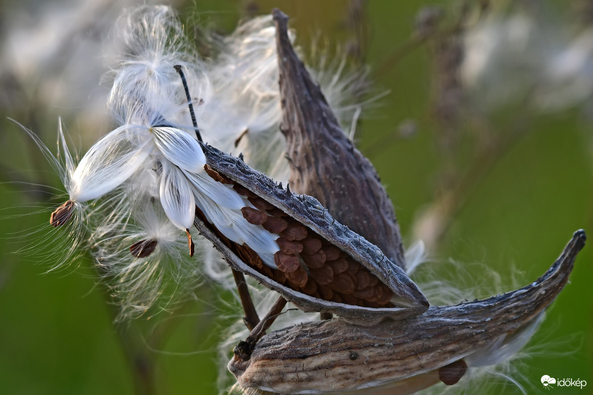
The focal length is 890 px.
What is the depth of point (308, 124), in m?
0.26
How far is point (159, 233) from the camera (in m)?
0.25
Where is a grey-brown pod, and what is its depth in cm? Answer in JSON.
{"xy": [328, 237], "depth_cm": 23.2}
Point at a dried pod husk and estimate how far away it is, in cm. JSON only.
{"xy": [330, 157], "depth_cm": 26.0}
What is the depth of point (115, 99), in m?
0.25
